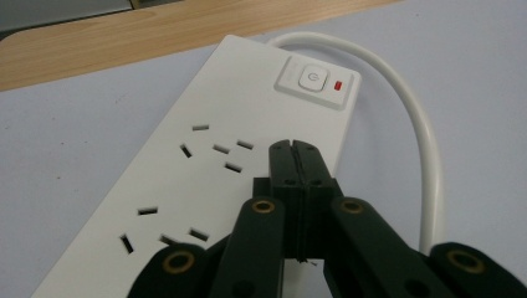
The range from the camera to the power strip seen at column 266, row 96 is 14 cm.
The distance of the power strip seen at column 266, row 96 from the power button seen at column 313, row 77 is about 3 cm.
